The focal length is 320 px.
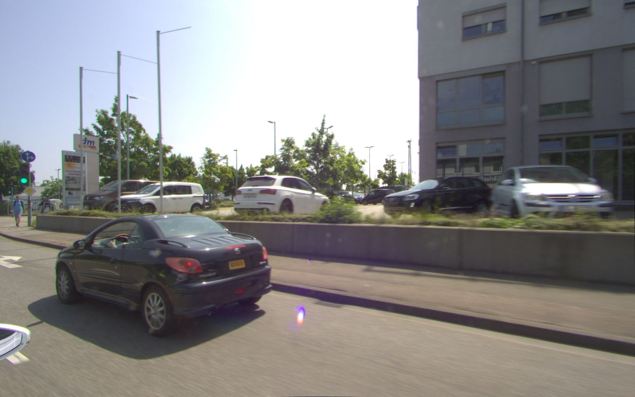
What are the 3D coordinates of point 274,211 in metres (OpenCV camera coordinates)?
(-1.42, 0.22, 10.58)

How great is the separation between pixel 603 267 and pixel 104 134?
31.8 metres

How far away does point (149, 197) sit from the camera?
51.6ft

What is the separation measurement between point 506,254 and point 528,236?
0.50 metres

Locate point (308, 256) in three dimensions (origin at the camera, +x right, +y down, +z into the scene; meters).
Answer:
(-0.24, 1.29, 8.34)

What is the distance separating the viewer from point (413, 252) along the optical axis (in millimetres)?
7105

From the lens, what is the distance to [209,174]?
3380 cm

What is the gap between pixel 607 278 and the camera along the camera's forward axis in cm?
543

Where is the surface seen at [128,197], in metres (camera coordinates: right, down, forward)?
(-8.95, -0.35, 15.32)

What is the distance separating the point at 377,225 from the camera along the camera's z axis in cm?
774

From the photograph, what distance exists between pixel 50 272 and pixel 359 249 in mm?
6935

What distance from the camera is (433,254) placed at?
6.90 meters

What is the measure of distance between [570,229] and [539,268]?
973 millimetres

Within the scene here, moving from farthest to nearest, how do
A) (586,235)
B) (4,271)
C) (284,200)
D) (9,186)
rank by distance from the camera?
1. (9,186)
2. (284,200)
3. (4,271)
4. (586,235)

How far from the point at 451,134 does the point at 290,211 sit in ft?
35.2

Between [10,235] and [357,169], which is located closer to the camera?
[10,235]

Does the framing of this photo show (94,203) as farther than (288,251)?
Yes

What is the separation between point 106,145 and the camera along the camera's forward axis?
25.9 metres

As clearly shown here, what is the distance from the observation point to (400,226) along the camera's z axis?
7.44 meters

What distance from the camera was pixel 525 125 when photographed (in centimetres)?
1522

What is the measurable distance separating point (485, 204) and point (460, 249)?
6.97 metres

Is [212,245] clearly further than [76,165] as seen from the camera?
No

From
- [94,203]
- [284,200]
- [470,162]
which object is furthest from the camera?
[470,162]
